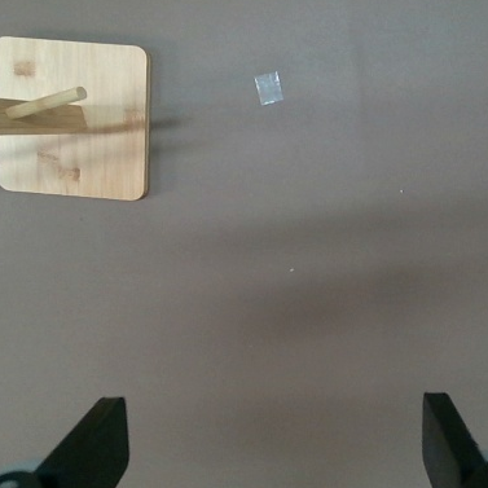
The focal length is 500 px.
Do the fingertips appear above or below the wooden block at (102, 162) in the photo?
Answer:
below
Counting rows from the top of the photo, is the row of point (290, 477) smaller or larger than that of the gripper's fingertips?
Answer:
larger
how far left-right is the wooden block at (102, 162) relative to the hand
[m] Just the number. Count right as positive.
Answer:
-0.211
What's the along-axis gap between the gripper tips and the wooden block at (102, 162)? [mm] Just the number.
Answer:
377
